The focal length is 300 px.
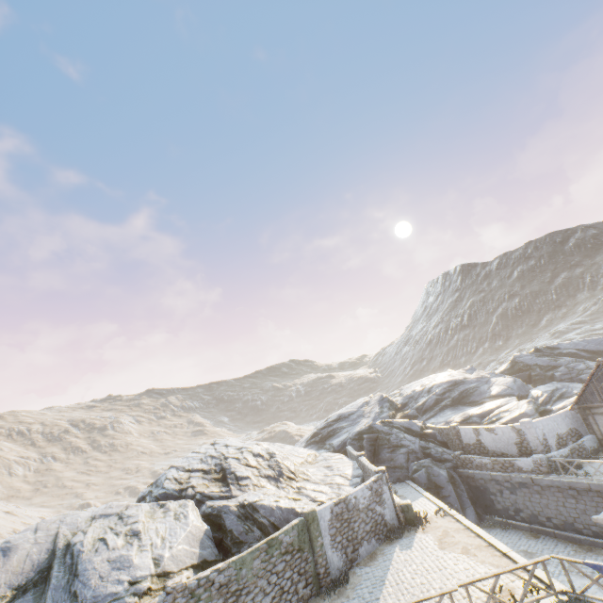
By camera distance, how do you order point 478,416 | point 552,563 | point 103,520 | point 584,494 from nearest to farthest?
point 103,520 < point 552,563 < point 584,494 < point 478,416

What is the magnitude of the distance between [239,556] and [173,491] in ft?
29.2

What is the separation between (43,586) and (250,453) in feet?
47.2

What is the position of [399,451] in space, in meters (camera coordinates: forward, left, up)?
(26.42, -8.63, -13.17)

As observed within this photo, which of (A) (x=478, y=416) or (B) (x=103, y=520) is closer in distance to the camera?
(B) (x=103, y=520)

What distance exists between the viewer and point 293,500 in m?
18.4

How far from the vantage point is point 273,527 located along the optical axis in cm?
1580

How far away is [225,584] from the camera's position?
39.1 feet

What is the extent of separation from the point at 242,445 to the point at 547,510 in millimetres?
22746

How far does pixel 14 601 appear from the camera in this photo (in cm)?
1133

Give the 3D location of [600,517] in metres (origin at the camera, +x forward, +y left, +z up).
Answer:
(14.30, -14.19, -10.26)

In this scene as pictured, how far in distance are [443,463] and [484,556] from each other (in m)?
12.8

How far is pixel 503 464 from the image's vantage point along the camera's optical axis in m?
21.9

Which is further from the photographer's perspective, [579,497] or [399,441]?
[399,441]

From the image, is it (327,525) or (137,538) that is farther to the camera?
(327,525)

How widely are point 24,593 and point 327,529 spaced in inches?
492

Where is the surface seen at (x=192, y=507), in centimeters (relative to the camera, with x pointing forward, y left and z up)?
(1653, 597, -1129)

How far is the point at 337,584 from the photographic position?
13.9 meters

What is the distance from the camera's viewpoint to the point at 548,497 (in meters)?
19.2

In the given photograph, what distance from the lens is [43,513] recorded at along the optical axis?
64062mm

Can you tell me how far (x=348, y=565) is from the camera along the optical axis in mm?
15016

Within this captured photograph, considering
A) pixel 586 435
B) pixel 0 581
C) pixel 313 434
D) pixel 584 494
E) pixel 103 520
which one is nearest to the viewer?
pixel 0 581

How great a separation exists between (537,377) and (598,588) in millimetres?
28576
